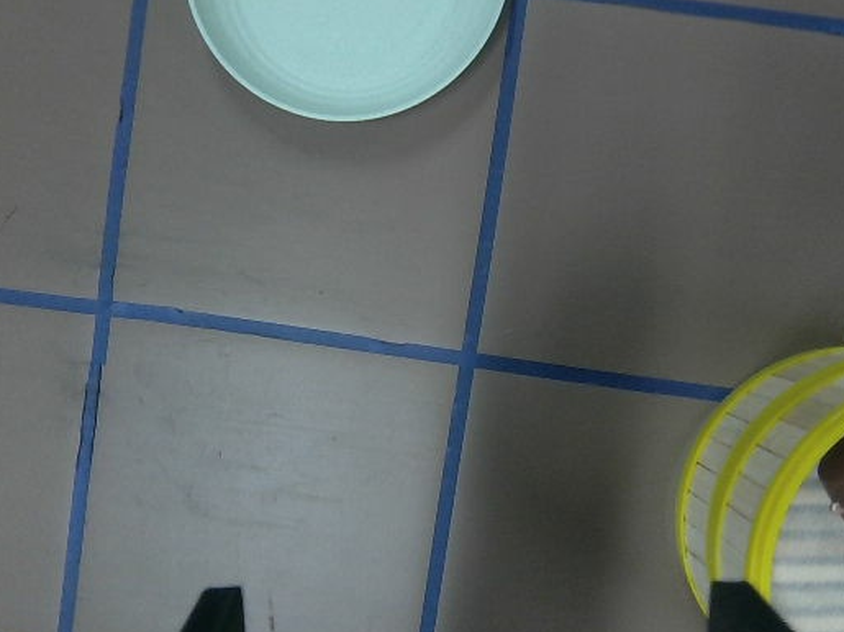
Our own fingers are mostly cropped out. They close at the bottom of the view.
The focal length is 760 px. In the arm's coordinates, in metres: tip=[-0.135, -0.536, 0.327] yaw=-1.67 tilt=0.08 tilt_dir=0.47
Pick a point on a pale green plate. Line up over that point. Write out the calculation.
Pale green plate: at (336, 25)
Going straight down, the gripper lands at: (455, 400)
Gap right in the image ≈ -0.074 m
Gap up in the image ≈ 0.239 m
Image right, in the arm's axes = (cos(yaw), sin(yaw)) = (cos(-1.67), sin(-1.67)) = (-0.099, -0.995)
Image up, in the arm's axes = (-sin(yaw), cos(yaw)) = (0.995, -0.099)
Move = gap right × image right + gap up × image up = -0.074 × (-0.099, -0.995) + 0.239 × (0.995, -0.099) = (0.245, 0.050) m
Target = tip + move = (-0.135, -0.536) + (0.245, 0.050) = (0.110, -0.486) m
Length of the move = √(0.245² + 0.050²) = 0.250 m
Lined up to begin with (within 0.02 m)? 0.250 ≥ 0.02, so no
